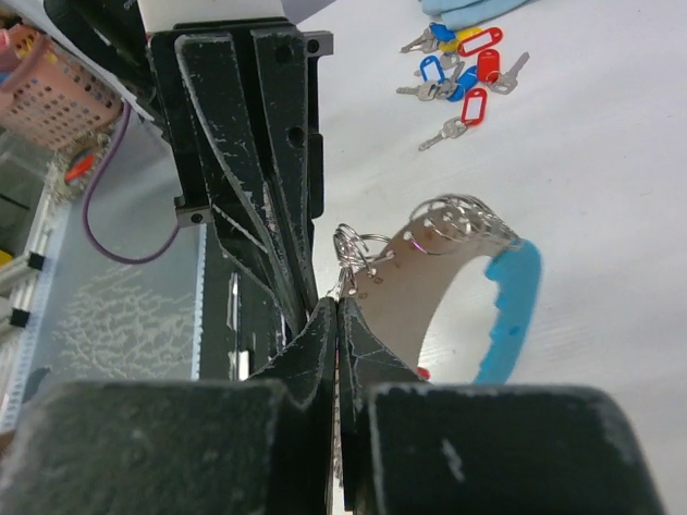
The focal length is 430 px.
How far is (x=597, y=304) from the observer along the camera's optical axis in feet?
1.024

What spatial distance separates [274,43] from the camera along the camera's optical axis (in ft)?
0.542

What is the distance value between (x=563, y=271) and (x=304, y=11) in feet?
1.947

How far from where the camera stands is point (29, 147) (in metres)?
0.883

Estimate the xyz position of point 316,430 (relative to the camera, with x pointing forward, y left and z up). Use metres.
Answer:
(0.048, 0.003, -0.020)

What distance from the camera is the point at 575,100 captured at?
1.266 feet

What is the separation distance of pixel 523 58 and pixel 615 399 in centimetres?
33.5

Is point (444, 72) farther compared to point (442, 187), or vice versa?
point (444, 72)

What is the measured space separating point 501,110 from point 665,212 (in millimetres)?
176

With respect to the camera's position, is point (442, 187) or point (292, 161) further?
point (442, 187)

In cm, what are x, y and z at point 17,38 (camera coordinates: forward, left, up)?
(70.5, 54.4, 36.6)

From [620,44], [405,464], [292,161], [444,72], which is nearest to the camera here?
[405,464]

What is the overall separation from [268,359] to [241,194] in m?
0.295

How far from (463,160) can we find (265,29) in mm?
292

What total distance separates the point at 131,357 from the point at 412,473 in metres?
0.581

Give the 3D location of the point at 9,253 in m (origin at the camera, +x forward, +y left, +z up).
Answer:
(2.697, 2.142, 0.028)

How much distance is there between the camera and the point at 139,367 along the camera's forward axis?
20.34 inches

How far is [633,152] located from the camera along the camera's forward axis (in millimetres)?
343

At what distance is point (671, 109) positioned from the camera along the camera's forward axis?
34.2cm

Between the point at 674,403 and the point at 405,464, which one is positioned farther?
the point at 674,403

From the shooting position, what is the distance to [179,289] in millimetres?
540

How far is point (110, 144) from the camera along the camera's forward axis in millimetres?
797

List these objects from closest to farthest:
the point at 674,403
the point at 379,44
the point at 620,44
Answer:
1. the point at 674,403
2. the point at 620,44
3. the point at 379,44
